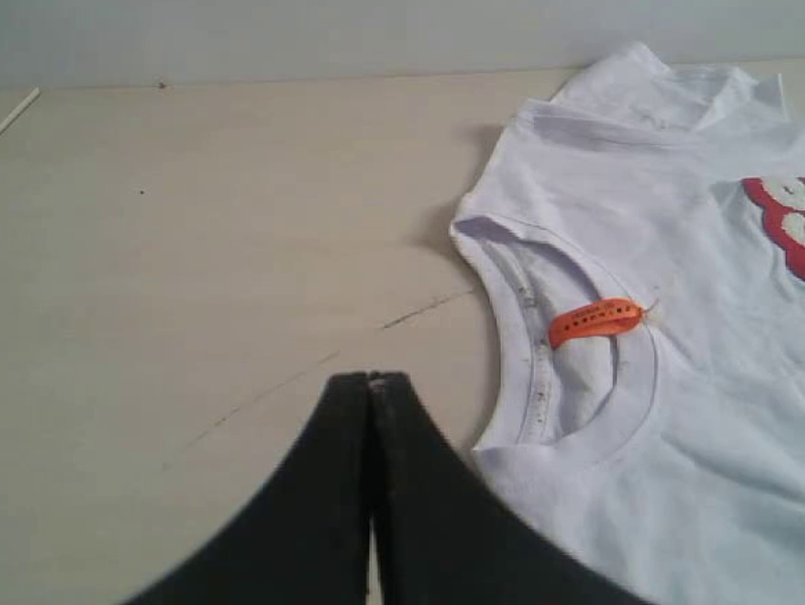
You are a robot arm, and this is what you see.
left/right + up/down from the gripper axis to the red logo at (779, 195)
10.8 inches to the right, 2.3 inches down
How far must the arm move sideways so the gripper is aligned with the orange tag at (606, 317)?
5.1 inches to the right
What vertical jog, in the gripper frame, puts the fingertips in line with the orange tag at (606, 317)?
3.6 inches down
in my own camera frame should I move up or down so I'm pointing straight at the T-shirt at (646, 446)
down
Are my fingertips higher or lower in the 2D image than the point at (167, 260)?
lower
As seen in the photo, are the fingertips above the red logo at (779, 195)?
no
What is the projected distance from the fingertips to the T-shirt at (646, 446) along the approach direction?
6.2 inches
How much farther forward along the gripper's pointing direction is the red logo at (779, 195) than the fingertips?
13.1 inches
